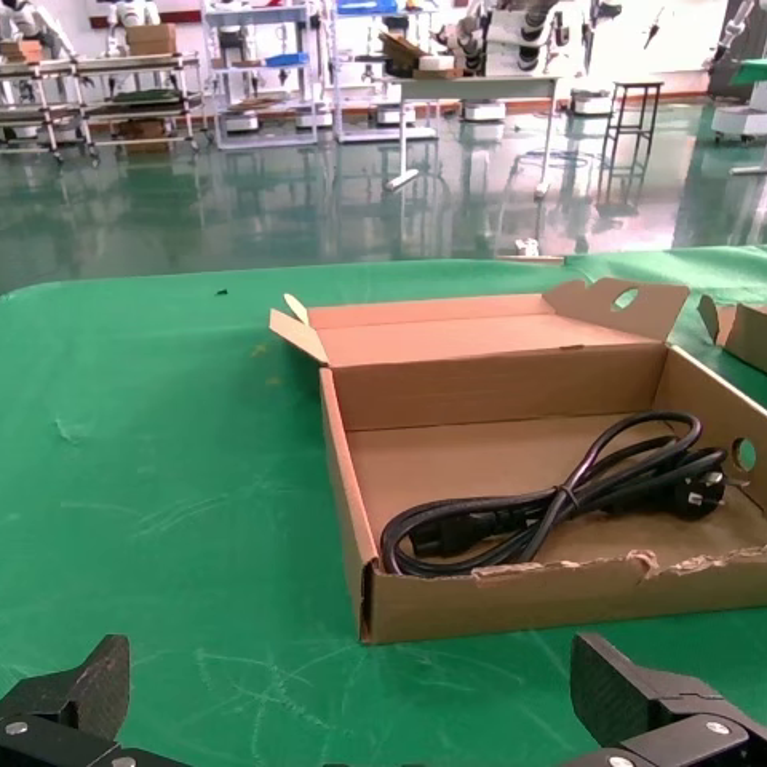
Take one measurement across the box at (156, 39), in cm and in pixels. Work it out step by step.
Physical size ~ 32.9 cm
Opposite edges: (128, 42), (174, 38)
Apparent size = sqrt((174 - 128)**2 + (42 - 38)**2) = 46 px
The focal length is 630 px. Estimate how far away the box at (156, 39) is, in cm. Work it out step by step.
Distance = focal length * physical size / apparent size = 630 * 32.9 / 46 = 450.6 cm
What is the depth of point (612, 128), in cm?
437.5
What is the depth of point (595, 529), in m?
0.359
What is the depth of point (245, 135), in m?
4.938
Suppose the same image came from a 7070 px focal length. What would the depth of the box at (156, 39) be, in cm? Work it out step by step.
Distance = focal length * physical size / apparent size = 7070 * 32.9 / 46 = 5056.6 cm
